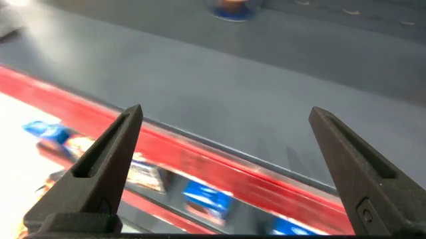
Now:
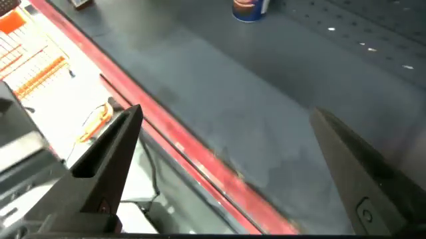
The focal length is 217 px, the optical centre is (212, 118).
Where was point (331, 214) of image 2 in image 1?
out of view
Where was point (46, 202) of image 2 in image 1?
on the gripper
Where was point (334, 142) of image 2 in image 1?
on the gripper
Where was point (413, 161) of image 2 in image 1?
out of view
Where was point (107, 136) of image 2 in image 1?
on the gripper
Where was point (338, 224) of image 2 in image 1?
out of view
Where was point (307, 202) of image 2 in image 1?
out of view
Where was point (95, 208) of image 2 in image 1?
on the gripper
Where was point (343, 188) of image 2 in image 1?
on the gripper
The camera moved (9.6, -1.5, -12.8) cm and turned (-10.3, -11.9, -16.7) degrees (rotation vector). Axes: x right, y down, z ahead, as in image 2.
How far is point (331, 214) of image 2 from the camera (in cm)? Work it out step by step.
Same point in image 1: out of view, so can't triangulate
Estimated depth ≈ 26.1 cm
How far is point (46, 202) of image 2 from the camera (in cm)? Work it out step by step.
Same point in image 1: it moves with the camera, so can't triangulate
Estimated depth ≈ 6.5 cm
